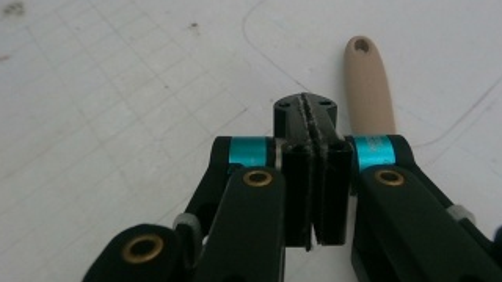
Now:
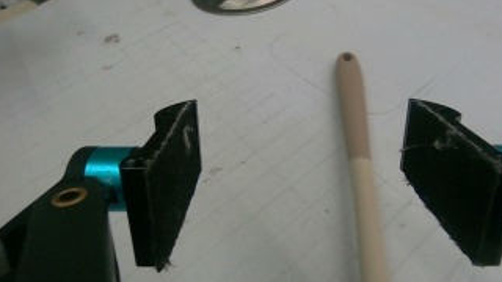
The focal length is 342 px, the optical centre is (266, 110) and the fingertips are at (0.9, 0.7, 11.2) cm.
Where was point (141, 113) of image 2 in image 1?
[46, 142]
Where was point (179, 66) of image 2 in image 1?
[108, 57]
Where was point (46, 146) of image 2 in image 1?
out of view
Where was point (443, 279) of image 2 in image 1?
out of view
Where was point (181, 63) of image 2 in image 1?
[110, 51]
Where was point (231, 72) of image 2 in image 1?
[184, 68]
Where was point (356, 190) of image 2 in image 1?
out of view
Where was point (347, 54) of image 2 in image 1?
[361, 40]
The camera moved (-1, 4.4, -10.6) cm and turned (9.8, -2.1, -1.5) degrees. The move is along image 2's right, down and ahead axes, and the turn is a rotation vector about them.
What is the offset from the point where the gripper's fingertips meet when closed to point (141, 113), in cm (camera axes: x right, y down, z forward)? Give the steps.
In image 1: (46, 142)
Lens distortion: small
With the camera's turn undone = (46, 142) rotated by (-9.8, 2.1, 1.5) degrees = (56, 195)
Disparity in x = 56 − 141 = -85 px
Pixels from centre = 56 − 266 = -210 px
Depth = (focal length × move right − pixels from centre × move ahead) ÷ disparity = (342 × (-1) − (-210) × (-10.6)) ÷ (-85) = (-342 − 2226) ÷ (-85) = -2568 ÷ (-85) = 30.2 cm
Right of the camera = (x − centre x) × depth ÷ focal length = (141 − 266) × 30.2 ÷ 342 = -11.0 cm
Down from the camera = (y − centre y) × depth ÷ focal length = (113 − 110) × 30.2 ÷ 342 = 0.3 cm
From the fingertips = (right, down, depth) − fingertips = (-11.0, 0.3, 30.2) − (0.9, 0.7, 11.2) = (-11.9, -0.4, 19.0) cm
Is that point where the fingertips would close? no
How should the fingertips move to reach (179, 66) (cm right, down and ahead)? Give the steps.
In image 1: (108, 57)
Lens distortion: small
With the camera's turn undone = (108, 57) rotated by (-9.8, 2.1, 1.5) degrees = (125, 112)
Disparity in x = 125 − 179 = -54 px
Pixels from centre = 125 − 266 = -141 px
Depth = (focal length × move right − pixels from centre × move ahead) ÷ disparity = (342 × (-1) − (-141) × (-10.6)) ÷ (-54) = (-342 − 1494.6) ÷ (-54) = -1836.6 ÷ (-54) = 34.0 cm
Right of the camera = (x − centre x) × depth ÷ focal length = (179 − 266) × 34.0 ÷ 342 = -8.6 cm
Down from the camera = (y − centre y) × depth ÷ focal length = (66 − 110) × 34.0 ÷ 342 = -4.4 cm
From the fingertips = (right, down, depth) − fingertips = (-8.6, -4.4, 34.0) − (0.9, 0.7, 11.2) = (-9.5, -5.1, 22.8) cm
Is that point where the fingertips would close? no
